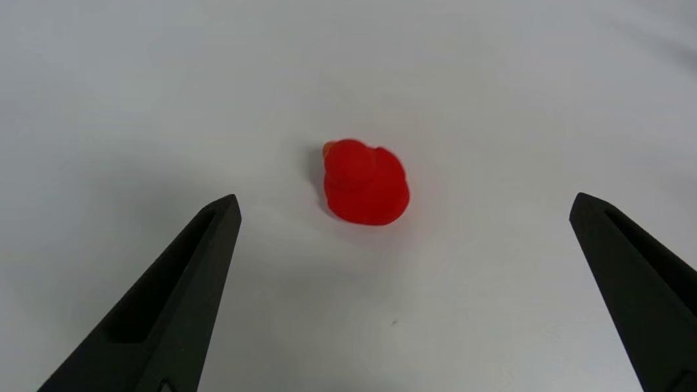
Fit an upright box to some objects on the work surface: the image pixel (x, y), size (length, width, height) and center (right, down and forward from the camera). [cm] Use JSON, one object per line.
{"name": "red rubber duck", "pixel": [365, 185], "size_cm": [4.3, 3.8, 4.4], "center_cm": [1.0, -0.3, 23.2]}

